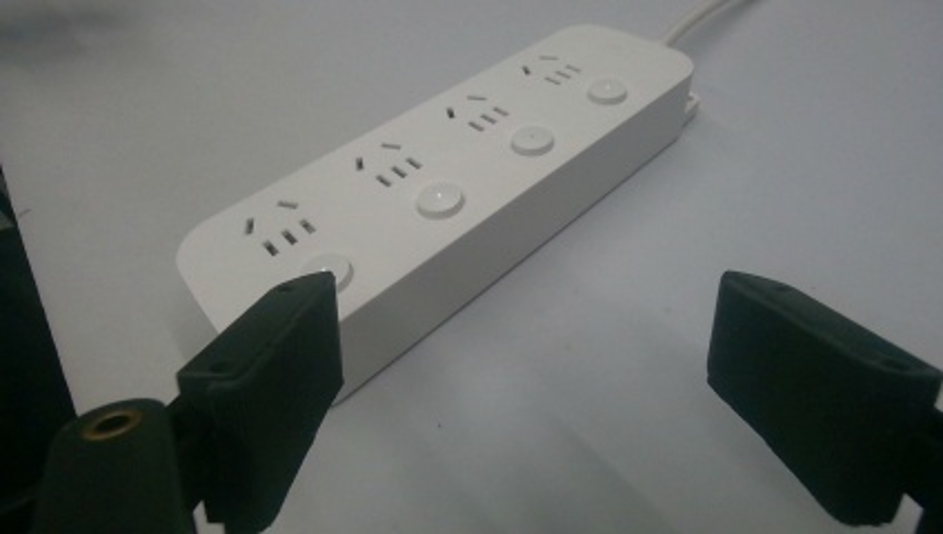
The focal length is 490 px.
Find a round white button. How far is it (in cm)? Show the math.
Location: (441, 201)
Endpoints: (417, 206), (462, 195)
Apparent size = √((462 − 417)² + (206 − 195)²) = 46 px
True size ≈ 1.4 cm
Distance = focal length × true size / apparent size = 490 × 1.4 / 46 = 14.9 cm
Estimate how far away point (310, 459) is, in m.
0.134
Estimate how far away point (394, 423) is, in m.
0.139
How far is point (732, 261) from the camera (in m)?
0.168
